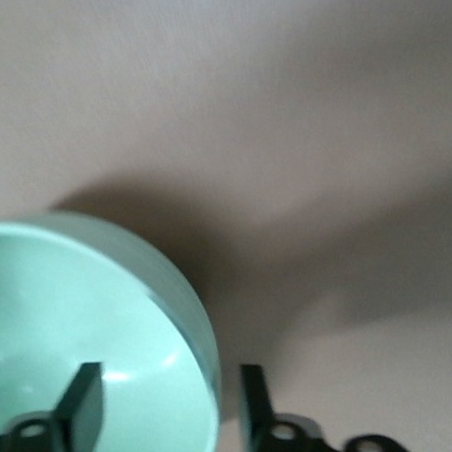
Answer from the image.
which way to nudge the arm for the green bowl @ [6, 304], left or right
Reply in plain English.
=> Pretty sure it's left.
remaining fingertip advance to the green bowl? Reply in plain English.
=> Still 57 mm.
